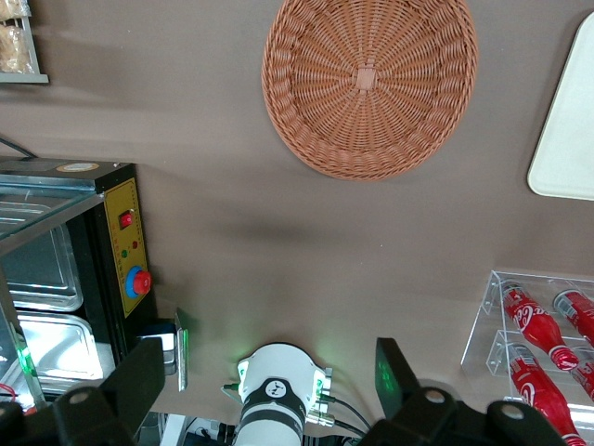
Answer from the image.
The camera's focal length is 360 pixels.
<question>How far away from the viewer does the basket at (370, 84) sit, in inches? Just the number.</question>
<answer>21.2</answer>
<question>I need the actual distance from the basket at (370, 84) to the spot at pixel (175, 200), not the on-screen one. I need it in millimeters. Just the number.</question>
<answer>386</answer>
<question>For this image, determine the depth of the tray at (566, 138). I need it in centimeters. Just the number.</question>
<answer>55.0</answer>
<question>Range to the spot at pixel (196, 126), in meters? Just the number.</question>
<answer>0.596</answer>
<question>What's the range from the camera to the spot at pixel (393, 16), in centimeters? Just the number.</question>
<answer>50.3</answer>
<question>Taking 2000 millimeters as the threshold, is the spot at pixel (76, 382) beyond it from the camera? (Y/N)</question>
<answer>N</answer>
